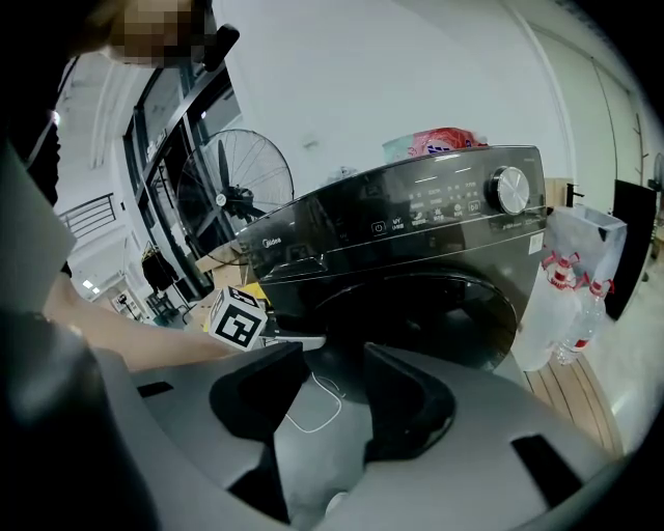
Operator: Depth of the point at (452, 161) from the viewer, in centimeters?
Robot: Around 14.2 centimeters
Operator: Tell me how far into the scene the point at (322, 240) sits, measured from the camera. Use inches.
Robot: Around 9.3 inches
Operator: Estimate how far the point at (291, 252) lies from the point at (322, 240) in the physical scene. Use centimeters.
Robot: Around 6.7 centimeters
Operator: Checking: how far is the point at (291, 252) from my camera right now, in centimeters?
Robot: Around 26.7 centimeters
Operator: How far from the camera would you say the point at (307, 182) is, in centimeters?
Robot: Around 90.4 centimeters
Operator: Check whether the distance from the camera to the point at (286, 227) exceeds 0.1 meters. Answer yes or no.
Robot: Yes
